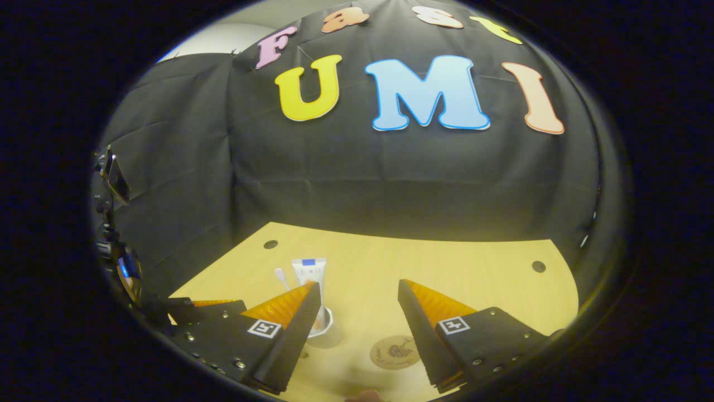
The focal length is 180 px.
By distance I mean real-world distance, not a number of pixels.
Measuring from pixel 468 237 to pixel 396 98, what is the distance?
540 millimetres

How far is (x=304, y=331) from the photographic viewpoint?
0.088 metres

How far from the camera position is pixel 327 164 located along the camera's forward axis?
24.21 inches

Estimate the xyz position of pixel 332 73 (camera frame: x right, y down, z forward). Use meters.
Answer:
(-0.093, -0.539, 0.473)

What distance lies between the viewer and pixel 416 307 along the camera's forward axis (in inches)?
3.90

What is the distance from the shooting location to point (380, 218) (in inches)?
24.01

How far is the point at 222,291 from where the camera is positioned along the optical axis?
0.312 meters

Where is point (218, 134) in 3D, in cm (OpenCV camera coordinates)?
(-72.9, -42.1, 65.3)

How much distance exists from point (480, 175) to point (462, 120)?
185mm

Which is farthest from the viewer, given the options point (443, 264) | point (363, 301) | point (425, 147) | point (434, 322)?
point (425, 147)

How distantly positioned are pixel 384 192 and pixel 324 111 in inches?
15.00

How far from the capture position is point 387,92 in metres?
0.447

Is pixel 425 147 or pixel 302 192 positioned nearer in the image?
pixel 425 147

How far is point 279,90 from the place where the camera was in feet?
1.834

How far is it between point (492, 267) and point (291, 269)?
0.522m

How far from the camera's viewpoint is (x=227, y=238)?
2.520ft

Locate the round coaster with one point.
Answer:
(395, 352)

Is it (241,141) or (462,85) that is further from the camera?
(241,141)
